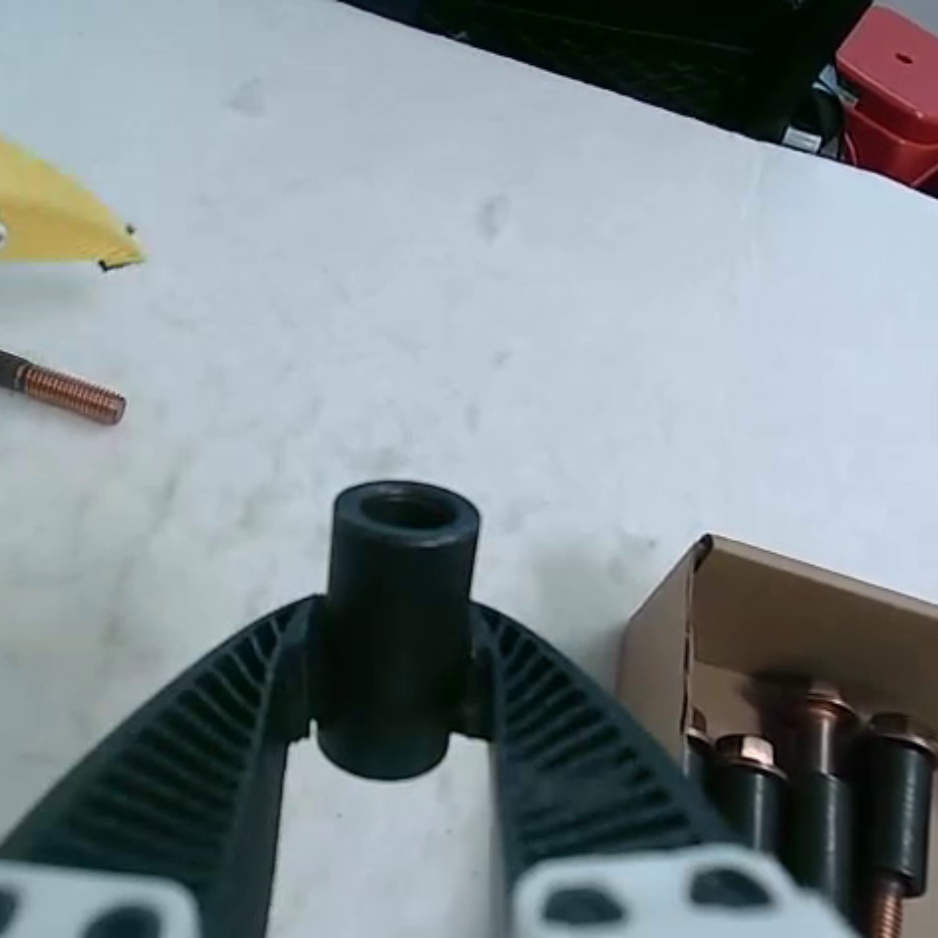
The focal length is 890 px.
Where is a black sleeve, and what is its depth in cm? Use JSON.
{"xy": [400, 619], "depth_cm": 12.2}
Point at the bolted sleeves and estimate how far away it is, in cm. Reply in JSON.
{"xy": [807, 787], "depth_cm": 22.7}
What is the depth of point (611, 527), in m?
0.28
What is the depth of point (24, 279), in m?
0.29
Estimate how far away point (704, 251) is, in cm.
37.9
